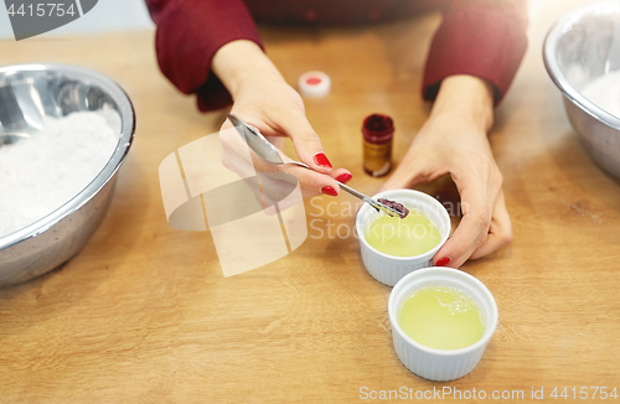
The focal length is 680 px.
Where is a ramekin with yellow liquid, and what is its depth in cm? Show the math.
Location: (402, 236)
Edge pixels: (365, 265), (440, 203)
Apparent span = √((440 − 365)² + (265 − 203)²) = 97 px
Real span ≈ 7.4 cm
Distance from the camera = focal length × real span / apparent span = 680 × 7.4 / 97 = 51.9 cm
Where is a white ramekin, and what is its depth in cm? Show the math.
Location: (440, 357)
Edge pixels: (437, 381), (445, 268)
Apparent span = √((445 − 437)² + (381 − 268)²) = 113 px
Real span ≈ 7.5 cm
Distance from the camera = focal length × real span / apparent span = 680 × 7.5 / 113 = 45.1 cm
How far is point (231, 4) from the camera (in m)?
0.623
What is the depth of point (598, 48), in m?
0.603
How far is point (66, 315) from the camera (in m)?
0.512
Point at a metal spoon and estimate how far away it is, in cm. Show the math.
Location: (277, 160)
Edge pixels: (228, 118), (399, 216)
Apparent span = √((399 − 228)² + (216 − 118)²) = 197 px
Real span ≈ 14.8 cm
Distance from the camera = focal length × real span / apparent span = 680 × 14.8 / 197 = 51.1 cm
